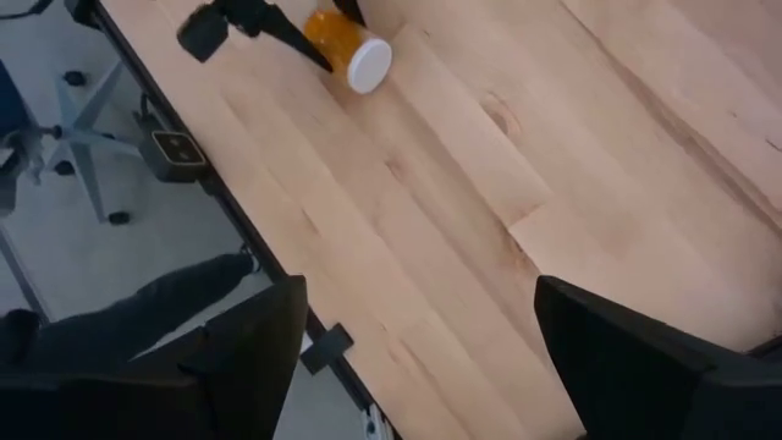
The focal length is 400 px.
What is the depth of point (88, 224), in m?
1.70
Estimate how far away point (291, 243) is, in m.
0.40
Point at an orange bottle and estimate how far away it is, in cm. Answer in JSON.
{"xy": [357, 53], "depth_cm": 31.1}
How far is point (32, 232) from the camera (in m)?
1.84
